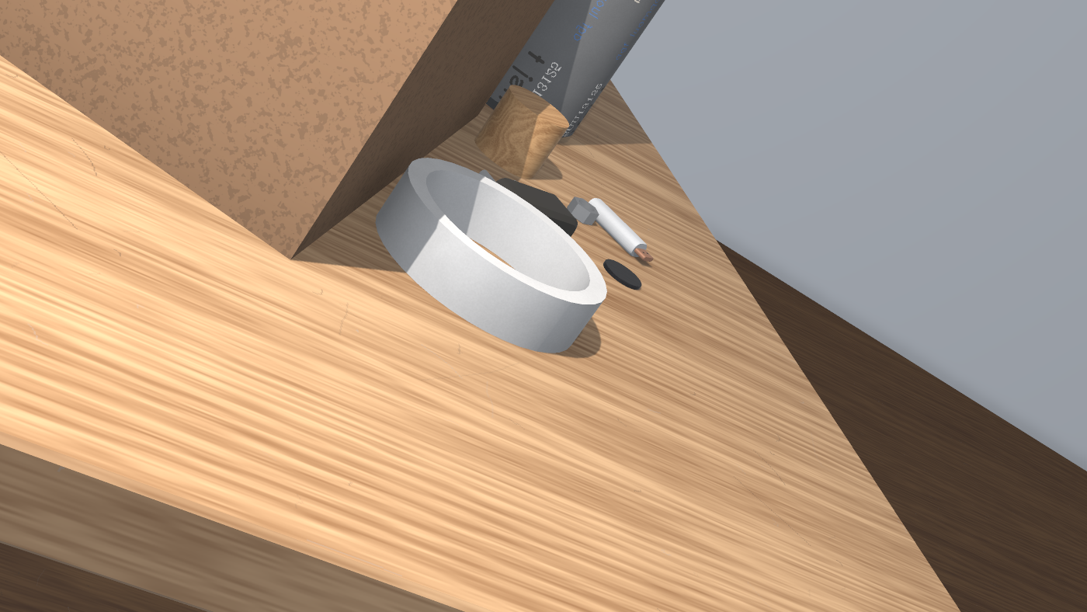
**Estimate how far from the lens the cylinder at (521, 132) is.**
80.9 cm

**Please tell me the depth of pixel (890, 325) as seen from the camera.**
395.5 cm

**which of pixel (55, 20) and the plug at (620, 231) does the camera see from farther away**
The plug at (620, 231)

**farther from camera: pixel (380, 541) or the coin at (622, 274)?**
The coin at (622, 274)

**Is the gap between the camera and pixel (599, 106) smaller than 60 cm? True or false?**
False

**What distance is pixel (981, 311) from the camera at?**
394.5 cm

